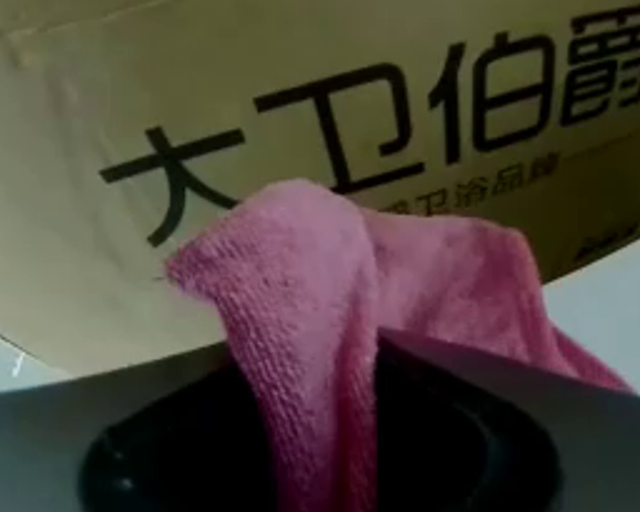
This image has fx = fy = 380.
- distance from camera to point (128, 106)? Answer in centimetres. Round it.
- Approx. 15 cm
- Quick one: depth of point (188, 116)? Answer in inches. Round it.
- Approx. 6 in
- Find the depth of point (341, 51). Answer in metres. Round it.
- Approx. 0.15 m
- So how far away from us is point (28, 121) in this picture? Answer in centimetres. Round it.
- Approx. 15 cm
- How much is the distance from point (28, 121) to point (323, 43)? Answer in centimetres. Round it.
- Approx. 15 cm
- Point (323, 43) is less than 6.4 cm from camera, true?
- No
